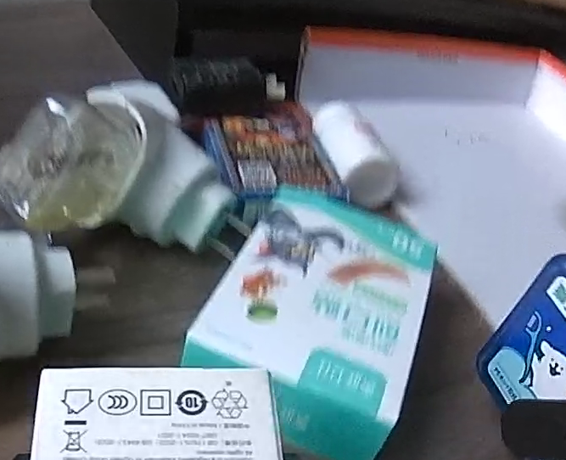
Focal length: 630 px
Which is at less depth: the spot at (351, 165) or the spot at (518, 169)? The spot at (351, 165) is closer to the camera.
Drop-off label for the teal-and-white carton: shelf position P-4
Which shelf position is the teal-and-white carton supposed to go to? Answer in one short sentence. It should go to shelf position P-4.
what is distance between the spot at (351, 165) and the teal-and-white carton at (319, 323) Just about 12.2cm.
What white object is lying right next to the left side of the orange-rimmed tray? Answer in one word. Bottle
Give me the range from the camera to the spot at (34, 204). It's about 20.9cm away.
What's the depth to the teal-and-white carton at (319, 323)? About 20.9cm from the camera.
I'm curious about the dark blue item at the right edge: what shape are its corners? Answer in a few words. Smoothly rounded corners
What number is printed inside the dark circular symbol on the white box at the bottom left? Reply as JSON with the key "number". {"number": 10}
